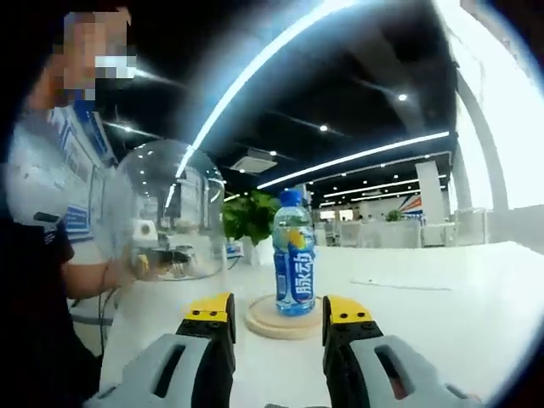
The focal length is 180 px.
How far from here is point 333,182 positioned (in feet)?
16.719

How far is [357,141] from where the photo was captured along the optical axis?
11.261 ft

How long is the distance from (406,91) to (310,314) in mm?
3227

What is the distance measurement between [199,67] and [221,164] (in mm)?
2997

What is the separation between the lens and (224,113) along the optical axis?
2736 millimetres

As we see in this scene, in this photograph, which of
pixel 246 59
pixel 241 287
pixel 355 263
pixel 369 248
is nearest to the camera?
pixel 241 287

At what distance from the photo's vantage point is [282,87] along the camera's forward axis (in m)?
2.237

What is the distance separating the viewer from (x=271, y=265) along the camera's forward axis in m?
0.749

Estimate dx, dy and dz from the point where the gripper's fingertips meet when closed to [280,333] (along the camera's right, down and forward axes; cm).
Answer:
(-0.9, 12.7, 8.9)

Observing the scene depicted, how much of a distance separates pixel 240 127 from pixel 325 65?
195.4 centimetres

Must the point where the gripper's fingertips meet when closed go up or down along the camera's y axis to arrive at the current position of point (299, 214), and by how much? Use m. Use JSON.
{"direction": "up", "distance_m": 0.046}

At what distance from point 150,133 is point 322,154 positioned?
12.803 feet

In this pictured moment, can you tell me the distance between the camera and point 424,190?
3.680m

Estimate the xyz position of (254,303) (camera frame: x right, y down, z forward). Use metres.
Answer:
(-0.049, 0.185, 0.317)

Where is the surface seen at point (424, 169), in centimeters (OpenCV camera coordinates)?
(404.1, -109.4, 371.2)

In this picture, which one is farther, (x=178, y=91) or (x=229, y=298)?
(x=178, y=91)

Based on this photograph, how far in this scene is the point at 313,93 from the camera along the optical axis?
230.9cm

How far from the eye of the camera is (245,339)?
8.06 inches

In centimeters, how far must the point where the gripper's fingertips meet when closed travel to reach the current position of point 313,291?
17.7

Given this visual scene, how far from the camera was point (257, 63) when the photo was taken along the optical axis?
1509 millimetres

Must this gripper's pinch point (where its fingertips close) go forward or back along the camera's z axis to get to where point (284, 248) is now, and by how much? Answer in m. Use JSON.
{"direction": "forward", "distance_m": 0.145}

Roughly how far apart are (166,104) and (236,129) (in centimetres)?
148.2

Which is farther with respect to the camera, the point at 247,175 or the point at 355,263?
the point at 247,175

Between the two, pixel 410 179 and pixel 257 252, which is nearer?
pixel 257 252

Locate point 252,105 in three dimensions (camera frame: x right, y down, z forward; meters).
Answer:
(-0.452, -1.706, 2.607)

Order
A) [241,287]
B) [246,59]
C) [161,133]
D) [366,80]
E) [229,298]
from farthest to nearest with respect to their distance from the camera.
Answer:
1. [161,133]
2. [366,80]
3. [246,59]
4. [241,287]
5. [229,298]

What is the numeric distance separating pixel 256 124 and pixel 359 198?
3484 mm
